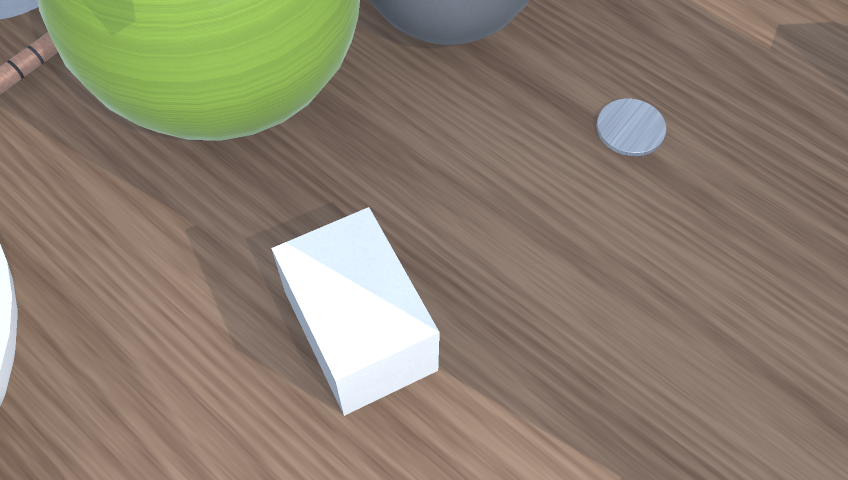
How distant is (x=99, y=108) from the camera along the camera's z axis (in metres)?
0.262

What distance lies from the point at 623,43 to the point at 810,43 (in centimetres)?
5.9

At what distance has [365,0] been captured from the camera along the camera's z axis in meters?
0.284

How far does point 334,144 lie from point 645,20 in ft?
0.360

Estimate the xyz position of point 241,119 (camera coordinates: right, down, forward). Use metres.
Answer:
(-0.047, -0.031, 0.222)

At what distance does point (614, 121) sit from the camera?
257mm

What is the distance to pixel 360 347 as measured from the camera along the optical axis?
7.76 inches

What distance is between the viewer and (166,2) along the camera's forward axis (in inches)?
7.69

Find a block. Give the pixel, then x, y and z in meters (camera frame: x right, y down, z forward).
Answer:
(358,310), at (-0.015, 0.016, 0.202)

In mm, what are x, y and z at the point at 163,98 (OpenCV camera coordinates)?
(-63, -34, 211)

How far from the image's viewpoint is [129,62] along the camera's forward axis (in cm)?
20.4

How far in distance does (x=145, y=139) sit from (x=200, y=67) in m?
0.061

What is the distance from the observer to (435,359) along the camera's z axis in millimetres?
212

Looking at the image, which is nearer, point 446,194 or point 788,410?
point 788,410

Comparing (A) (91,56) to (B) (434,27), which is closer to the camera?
(A) (91,56)

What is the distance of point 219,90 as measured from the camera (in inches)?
8.26

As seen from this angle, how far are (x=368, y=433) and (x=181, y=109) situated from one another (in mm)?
92

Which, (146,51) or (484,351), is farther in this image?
(484,351)
